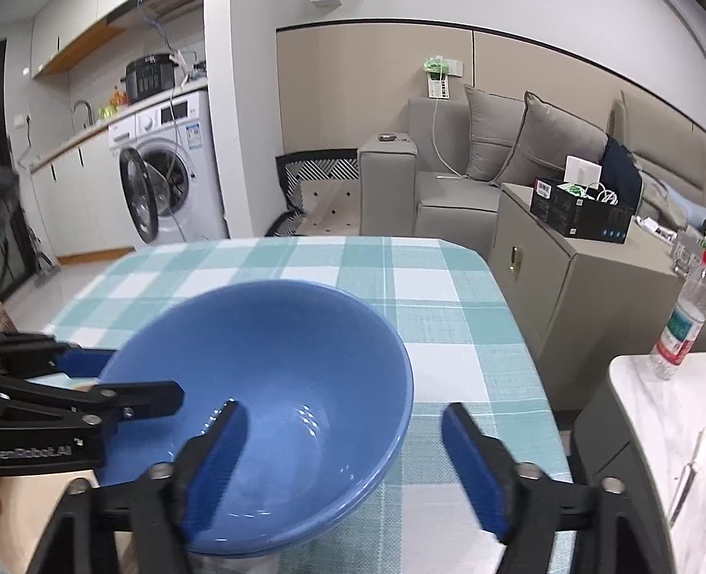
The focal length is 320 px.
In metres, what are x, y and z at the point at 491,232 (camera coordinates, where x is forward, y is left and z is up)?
(0.984, -0.459, 0.193)

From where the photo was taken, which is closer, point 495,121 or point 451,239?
point 451,239

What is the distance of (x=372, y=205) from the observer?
1.030m

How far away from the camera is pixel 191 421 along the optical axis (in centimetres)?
17.2

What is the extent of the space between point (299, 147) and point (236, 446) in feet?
6.037

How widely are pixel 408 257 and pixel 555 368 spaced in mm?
366

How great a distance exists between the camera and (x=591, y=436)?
357mm

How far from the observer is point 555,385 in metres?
0.525

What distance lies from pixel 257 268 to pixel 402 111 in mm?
1452

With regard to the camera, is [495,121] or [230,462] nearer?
[230,462]

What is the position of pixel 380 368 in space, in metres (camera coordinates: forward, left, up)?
(0.157, -0.014, -0.041)

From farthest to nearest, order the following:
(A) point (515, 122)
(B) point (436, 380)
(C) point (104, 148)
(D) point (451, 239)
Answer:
(C) point (104, 148) > (A) point (515, 122) > (D) point (451, 239) > (B) point (436, 380)

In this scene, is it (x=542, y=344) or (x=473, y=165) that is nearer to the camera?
(x=542, y=344)

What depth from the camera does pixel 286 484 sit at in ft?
0.504

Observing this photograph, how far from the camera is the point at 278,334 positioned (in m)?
0.203

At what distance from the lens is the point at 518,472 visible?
6.6 cm

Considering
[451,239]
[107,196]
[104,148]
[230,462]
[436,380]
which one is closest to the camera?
[230,462]

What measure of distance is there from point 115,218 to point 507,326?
2.047m

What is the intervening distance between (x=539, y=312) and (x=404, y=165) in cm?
62.0

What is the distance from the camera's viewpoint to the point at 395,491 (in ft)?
0.576

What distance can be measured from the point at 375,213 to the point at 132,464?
100.8 cm

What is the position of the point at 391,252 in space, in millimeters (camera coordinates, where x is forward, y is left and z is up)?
(471, -57, 52)

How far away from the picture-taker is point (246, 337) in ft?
0.667
